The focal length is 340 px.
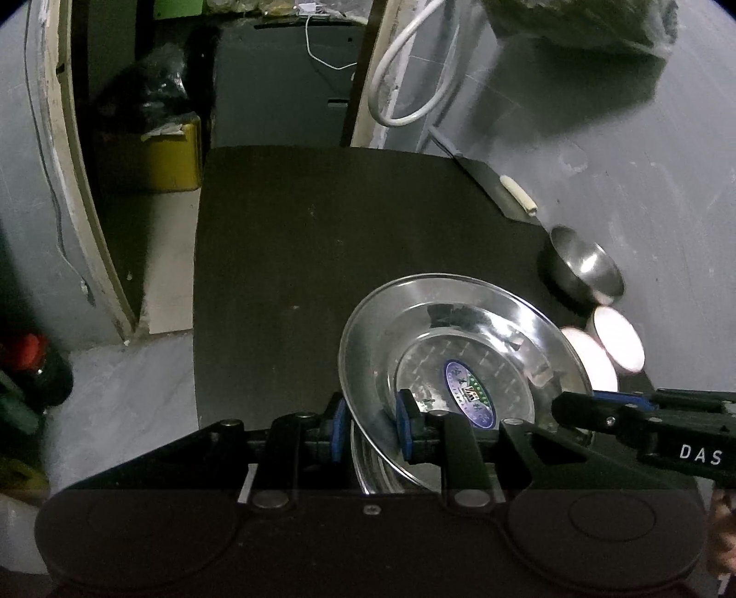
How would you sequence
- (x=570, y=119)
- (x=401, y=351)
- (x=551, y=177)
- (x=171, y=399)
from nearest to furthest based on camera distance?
1. (x=401, y=351)
2. (x=570, y=119)
3. (x=551, y=177)
4. (x=171, y=399)

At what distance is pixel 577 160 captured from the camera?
1.305 ft

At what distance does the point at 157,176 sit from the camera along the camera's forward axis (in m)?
1.325

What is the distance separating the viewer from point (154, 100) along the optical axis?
1.050 metres

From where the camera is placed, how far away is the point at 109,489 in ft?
0.164

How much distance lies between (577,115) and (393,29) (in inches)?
17.30

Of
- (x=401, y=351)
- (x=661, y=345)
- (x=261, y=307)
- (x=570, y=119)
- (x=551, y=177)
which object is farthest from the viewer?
(x=551, y=177)

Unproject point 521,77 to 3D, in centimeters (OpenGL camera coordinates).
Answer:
(25.8, 40.9, -44.4)

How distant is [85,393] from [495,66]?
1.406 meters

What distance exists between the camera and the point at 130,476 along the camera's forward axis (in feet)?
0.184

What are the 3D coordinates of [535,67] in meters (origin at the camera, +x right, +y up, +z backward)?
(0.272, 0.410, -0.410)

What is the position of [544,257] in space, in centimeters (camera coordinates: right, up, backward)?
(21.1, 6.9, -37.8)

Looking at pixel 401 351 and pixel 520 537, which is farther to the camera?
pixel 401 351

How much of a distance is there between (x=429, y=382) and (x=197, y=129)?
1.623 m

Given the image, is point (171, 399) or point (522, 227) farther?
point (171, 399)

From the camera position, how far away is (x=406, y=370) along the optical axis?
18.8cm

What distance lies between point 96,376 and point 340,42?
1324mm

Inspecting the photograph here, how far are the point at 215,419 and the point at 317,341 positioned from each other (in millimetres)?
98

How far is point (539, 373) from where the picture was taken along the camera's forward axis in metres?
0.194

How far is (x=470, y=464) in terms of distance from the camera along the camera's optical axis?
0.234 feet

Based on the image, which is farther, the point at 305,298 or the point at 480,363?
the point at 305,298

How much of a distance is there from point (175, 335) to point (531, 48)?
4.075 ft

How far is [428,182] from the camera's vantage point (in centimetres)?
46.9
